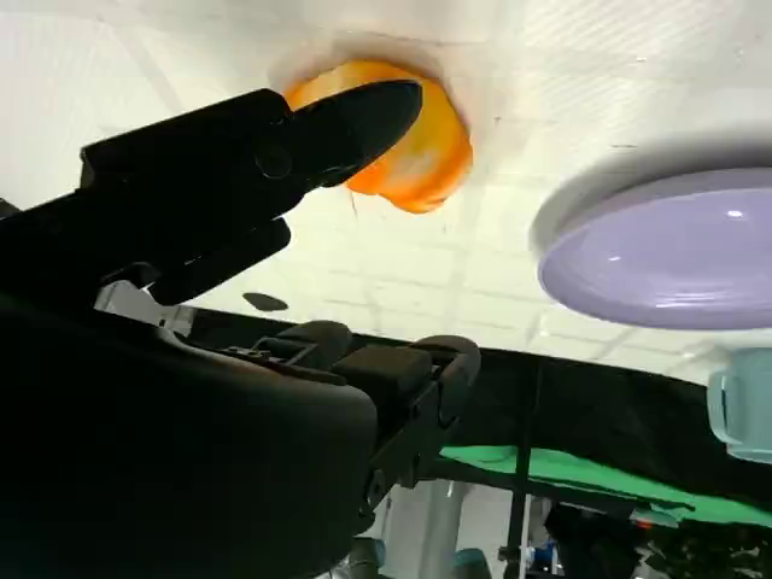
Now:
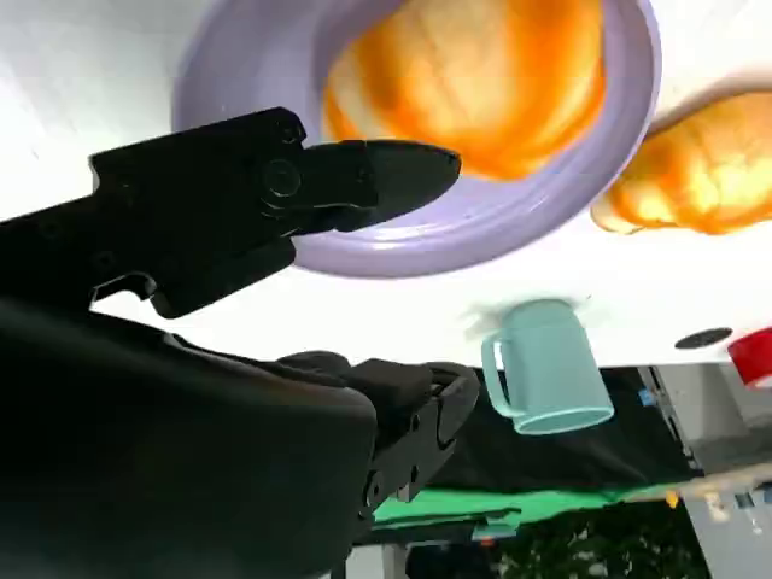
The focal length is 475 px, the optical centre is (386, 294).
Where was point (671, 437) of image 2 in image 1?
out of view
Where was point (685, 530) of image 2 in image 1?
out of view
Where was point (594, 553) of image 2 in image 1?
[762, 574]
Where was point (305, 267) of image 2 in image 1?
[591, 314]
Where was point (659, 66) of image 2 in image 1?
out of view
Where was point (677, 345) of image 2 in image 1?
out of view
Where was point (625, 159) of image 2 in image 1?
out of view
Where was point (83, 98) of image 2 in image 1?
[492, 215]
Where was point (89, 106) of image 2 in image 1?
[492, 218]
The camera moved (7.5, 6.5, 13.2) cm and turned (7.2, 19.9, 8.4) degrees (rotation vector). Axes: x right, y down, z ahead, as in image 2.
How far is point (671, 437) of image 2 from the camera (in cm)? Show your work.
Match in image 1: out of view, so can't triangulate
Estimated depth ≈ 96.0 cm
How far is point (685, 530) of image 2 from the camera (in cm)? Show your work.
Match in image 1: out of view, so can't triangulate
Estimated depth ≈ 318.9 cm
